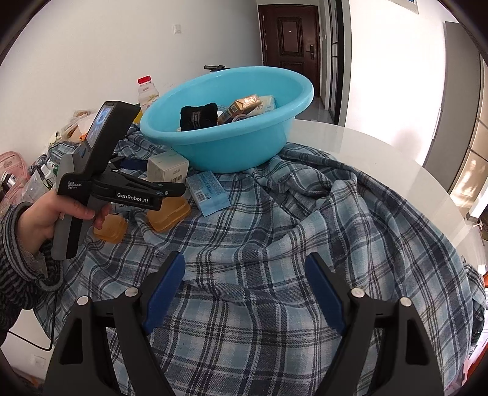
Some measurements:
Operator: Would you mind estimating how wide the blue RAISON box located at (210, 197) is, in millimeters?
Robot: 43 mm
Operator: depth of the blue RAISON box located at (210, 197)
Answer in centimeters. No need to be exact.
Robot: 25 cm
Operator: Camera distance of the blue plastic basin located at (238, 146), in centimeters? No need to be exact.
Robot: 24 cm
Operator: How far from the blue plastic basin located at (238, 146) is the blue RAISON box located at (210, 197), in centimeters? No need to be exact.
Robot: 8 cm
